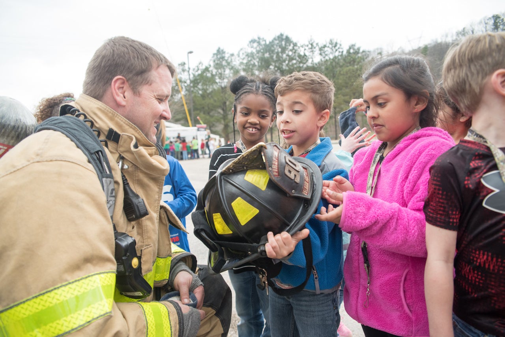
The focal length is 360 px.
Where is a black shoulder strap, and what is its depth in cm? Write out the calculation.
Location: (87, 148)
Opposite edges: (61, 117), (113, 209)
Size in pixels = √((113 − 61)² + (209 − 117)²) = 106 px
Physical size ≈ 26.4 cm
Depth = focal length × physical size ÷ size in pixels = 360 × 26.4 ÷ 106 = 89.7 cm
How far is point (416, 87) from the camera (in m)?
1.073
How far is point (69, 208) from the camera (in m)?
0.757
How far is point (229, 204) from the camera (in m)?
0.935
